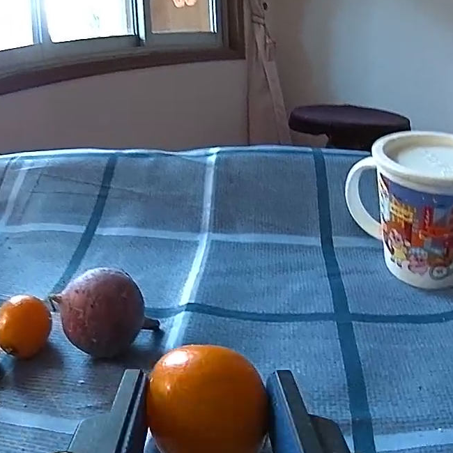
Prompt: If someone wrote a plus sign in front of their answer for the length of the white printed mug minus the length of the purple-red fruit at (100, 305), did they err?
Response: no

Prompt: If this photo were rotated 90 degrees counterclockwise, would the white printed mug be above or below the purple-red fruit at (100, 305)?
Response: above

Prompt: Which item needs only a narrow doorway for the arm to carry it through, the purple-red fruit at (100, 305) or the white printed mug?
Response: the purple-red fruit

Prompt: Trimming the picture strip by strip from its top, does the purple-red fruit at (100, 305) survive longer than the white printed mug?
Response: yes

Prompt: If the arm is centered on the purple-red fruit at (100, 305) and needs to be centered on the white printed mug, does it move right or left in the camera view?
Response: right

